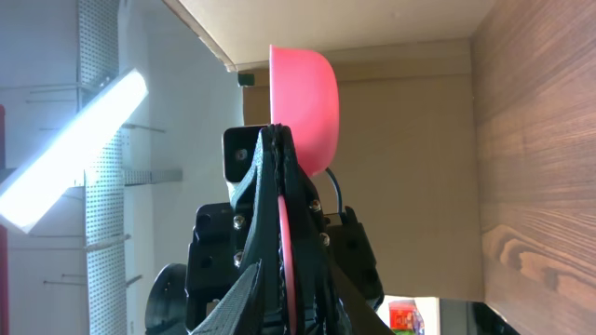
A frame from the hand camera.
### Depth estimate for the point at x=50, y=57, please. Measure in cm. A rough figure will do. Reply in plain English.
The point at x=50, y=57 has a depth from the camera of 210 centimeters.

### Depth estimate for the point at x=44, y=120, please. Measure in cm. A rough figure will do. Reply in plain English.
The point at x=44, y=120 has a depth from the camera of 210 centimeters.

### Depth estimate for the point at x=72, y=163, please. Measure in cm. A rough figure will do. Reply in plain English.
The point at x=72, y=163 has a depth from the camera of 171 centimeters.

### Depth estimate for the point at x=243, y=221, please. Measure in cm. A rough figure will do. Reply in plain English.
The point at x=243, y=221 has a depth from the camera of 16 centimeters.

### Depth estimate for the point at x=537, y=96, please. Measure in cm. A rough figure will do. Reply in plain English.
The point at x=537, y=96 has a depth from the camera of 59 centimeters.

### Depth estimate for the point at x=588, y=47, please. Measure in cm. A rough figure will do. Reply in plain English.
The point at x=588, y=47 has a depth from the camera of 46 centimeters.

